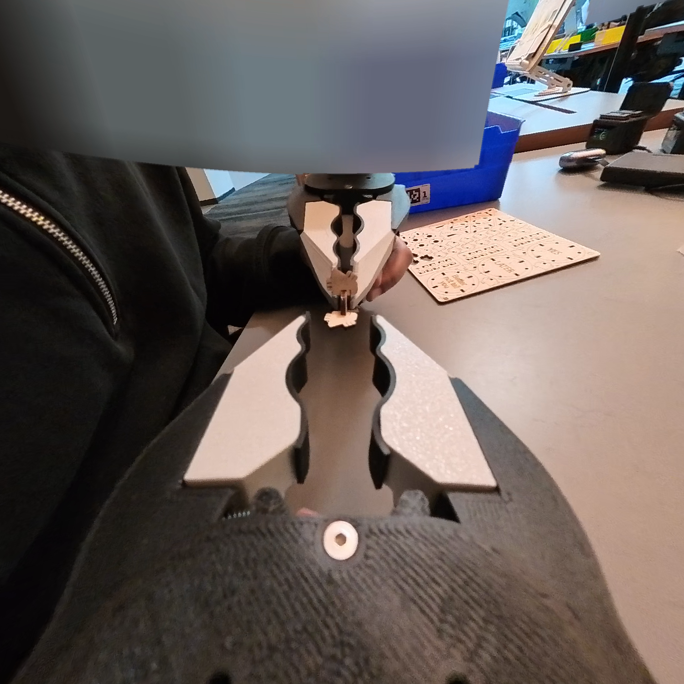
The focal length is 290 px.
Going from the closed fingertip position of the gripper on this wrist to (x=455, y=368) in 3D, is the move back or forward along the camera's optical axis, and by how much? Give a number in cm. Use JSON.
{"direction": "forward", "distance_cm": 8.0}

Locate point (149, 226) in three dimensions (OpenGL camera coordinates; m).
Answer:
(-0.145, 0.087, -0.215)

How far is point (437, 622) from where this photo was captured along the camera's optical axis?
41 mm

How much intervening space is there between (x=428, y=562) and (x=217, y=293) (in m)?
0.36

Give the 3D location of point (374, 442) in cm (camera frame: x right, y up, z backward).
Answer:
(0.9, -2.7, -7.6)

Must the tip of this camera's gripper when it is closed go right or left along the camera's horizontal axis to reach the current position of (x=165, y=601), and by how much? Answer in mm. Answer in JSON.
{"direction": "left", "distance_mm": 27}

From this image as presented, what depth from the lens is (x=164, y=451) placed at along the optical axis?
0.07m

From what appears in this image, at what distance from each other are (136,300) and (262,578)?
8.97 inches

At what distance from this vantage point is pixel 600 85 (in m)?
2.97

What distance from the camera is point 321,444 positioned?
20.4cm

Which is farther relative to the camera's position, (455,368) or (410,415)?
(455,368)

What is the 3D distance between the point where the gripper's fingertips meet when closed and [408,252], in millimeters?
120

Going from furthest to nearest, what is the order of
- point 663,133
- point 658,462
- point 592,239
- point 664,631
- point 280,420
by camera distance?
point 663,133
point 592,239
point 658,462
point 664,631
point 280,420

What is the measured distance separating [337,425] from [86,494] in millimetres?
158

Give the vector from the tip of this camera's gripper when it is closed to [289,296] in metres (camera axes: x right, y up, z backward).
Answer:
(-0.062, 0.039, -0.188)

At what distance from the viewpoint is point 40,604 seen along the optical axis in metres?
0.15

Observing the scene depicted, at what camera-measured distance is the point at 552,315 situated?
0.26 meters

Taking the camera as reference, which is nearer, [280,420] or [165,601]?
[165,601]

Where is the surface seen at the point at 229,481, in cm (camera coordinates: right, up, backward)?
(-2.4, -3.0, -6.3)

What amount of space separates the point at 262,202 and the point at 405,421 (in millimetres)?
3973

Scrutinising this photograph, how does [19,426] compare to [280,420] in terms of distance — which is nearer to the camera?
[280,420]

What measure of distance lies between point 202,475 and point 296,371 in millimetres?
44

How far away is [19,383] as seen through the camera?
13.3 centimetres

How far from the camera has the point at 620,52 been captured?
107.7cm

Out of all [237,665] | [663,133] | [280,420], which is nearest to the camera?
[237,665]

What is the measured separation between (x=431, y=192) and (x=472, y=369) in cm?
35.3

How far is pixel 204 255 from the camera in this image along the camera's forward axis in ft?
1.14
